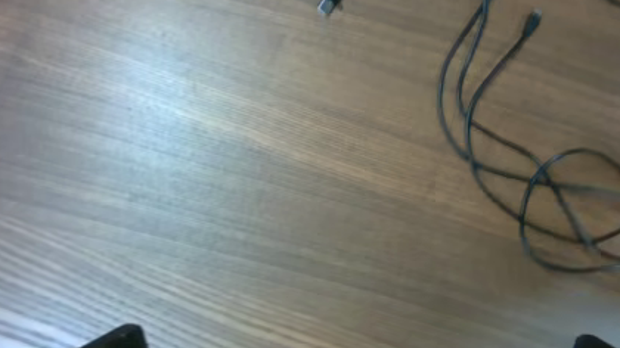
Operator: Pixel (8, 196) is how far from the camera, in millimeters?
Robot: 425 millimeters
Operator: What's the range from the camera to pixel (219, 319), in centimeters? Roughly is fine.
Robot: 41 centimeters
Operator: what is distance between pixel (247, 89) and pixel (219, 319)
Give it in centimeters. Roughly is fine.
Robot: 20 centimeters
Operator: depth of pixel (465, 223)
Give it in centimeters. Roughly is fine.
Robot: 40 centimeters
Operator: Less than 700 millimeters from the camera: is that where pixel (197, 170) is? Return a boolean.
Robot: True
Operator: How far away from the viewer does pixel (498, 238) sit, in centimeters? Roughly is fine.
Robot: 40 centimeters
